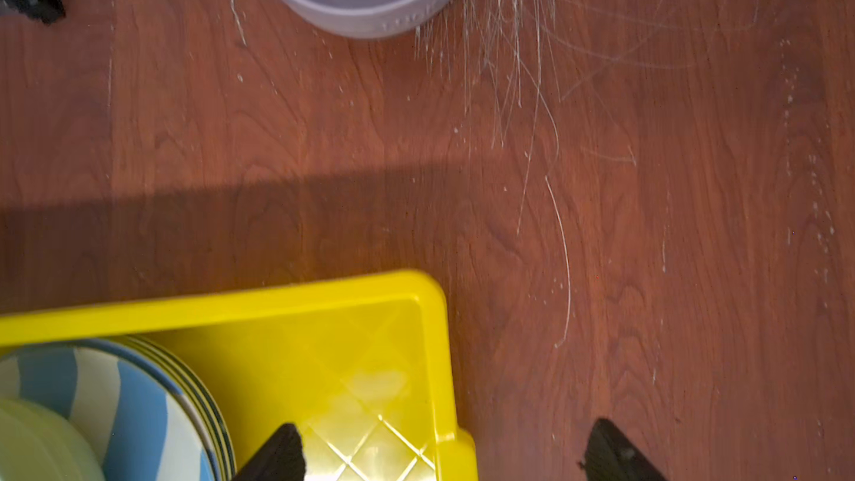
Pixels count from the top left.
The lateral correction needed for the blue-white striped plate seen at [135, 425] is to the left.
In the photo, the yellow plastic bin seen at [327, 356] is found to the left of the gripper.
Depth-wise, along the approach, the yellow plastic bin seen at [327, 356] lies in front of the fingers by 15 centimeters.
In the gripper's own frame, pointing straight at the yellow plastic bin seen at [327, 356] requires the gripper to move down.
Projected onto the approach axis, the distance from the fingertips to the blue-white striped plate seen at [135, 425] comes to 10 centimeters.
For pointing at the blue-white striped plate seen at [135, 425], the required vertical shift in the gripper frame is down.
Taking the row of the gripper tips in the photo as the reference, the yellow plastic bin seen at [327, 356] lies above it.
